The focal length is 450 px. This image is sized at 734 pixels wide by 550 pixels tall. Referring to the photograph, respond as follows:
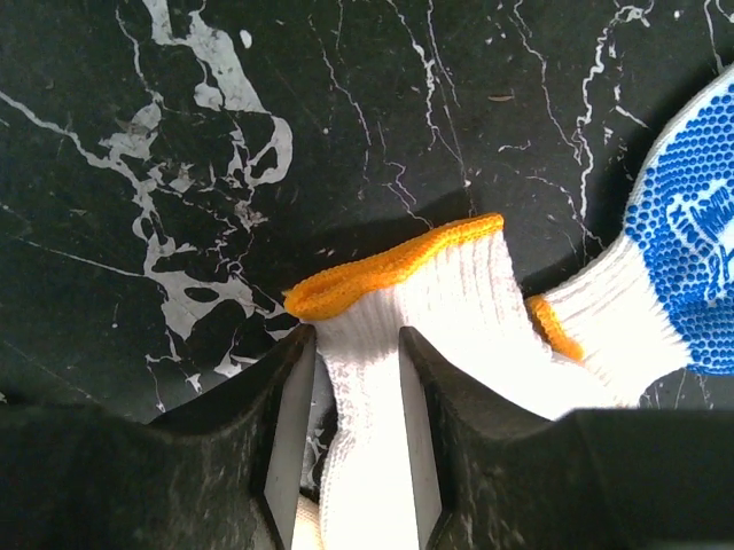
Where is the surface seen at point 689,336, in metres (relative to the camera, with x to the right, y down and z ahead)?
(0.136, 0.024, 0.182)

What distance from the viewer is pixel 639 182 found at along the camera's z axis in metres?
0.165

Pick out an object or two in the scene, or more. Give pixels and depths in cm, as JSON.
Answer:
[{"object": "white glove", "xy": [459, 309], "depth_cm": 15.4}]

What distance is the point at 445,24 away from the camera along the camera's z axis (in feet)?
0.479

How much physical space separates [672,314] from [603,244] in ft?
0.137

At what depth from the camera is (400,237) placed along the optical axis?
0.155 m

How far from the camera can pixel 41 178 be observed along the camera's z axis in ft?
0.407

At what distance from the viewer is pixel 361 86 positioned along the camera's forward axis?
14.3 centimetres

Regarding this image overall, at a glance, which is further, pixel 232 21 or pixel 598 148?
pixel 598 148

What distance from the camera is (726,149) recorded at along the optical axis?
0.582ft

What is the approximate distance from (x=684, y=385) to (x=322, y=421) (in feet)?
0.551

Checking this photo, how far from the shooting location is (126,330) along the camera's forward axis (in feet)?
0.449

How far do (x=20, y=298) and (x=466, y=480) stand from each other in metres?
0.132

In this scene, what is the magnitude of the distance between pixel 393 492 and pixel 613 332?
105mm

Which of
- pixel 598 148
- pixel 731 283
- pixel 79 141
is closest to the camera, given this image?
pixel 79 141

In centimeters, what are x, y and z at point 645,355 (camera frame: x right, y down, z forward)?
(11.7, 3.1, 18.2)

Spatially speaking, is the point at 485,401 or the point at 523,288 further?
the point at 523,288

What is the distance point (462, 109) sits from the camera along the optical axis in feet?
0.501
